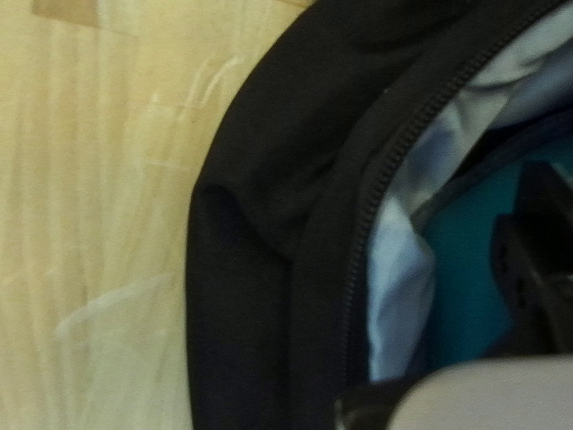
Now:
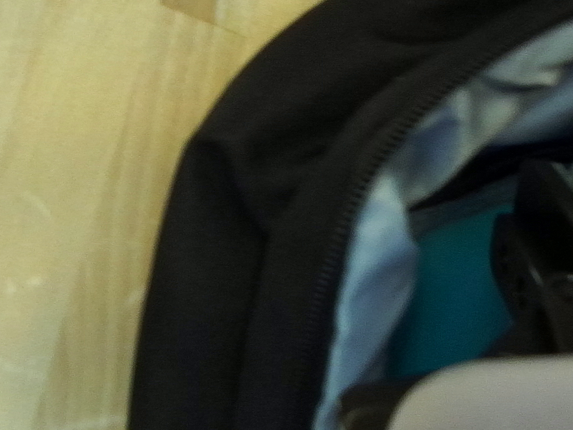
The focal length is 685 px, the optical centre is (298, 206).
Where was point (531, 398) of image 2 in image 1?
on the gripper
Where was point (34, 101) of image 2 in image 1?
out of view
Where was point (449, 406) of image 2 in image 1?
on the gripper
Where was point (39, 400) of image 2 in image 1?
out of view
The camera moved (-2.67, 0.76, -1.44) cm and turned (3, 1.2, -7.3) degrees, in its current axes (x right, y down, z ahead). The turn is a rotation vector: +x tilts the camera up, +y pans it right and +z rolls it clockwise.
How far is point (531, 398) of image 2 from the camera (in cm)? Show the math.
In image 1: it moves with the camera, so can't triangulate
Depth by eye ≈ 7.5 cm
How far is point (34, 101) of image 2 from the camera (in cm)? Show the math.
In image 1: out of view, so can't triangulate
Depth by eye ≈ 17.8 cm
